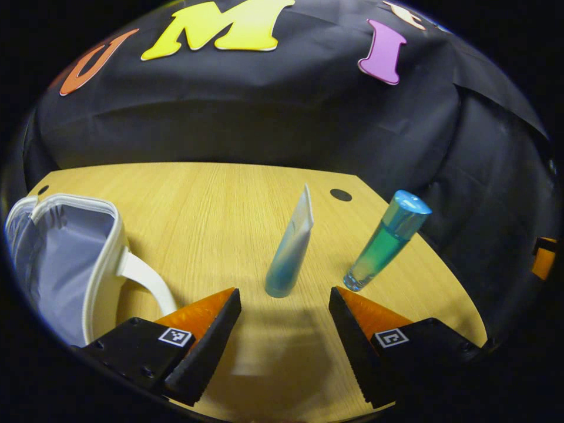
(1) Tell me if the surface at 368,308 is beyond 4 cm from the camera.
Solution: yes
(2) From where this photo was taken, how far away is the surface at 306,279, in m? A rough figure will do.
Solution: around 0.21 m
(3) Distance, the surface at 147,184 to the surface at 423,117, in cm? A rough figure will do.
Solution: around 84 cm
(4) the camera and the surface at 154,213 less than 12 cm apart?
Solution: no
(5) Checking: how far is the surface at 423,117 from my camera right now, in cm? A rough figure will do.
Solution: around 44 cm
